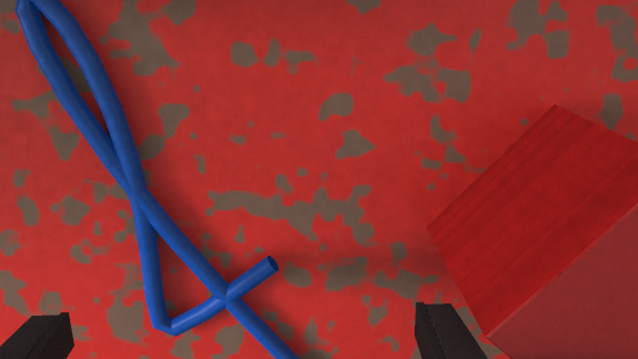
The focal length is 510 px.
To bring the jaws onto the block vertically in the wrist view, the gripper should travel 2.4 cm up.
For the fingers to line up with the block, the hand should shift 5.7 cm right.
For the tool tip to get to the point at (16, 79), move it 5.3 cm left, 4.7 cm up and 2.5 cm forward.
